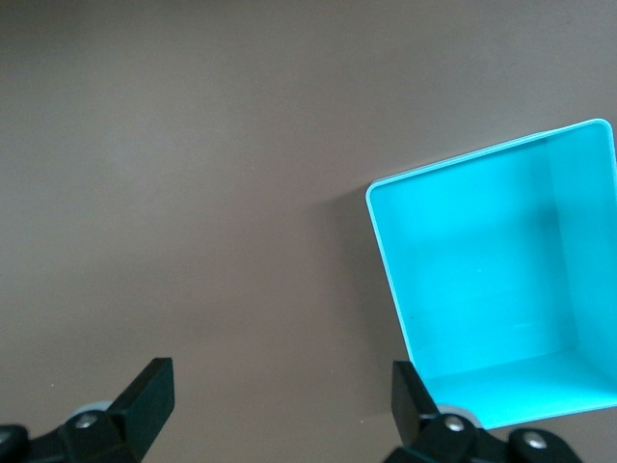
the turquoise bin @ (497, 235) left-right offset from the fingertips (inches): right 10.1
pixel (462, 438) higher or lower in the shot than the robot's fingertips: lower
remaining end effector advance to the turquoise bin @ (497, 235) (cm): 32.0
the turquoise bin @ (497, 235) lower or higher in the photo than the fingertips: higher
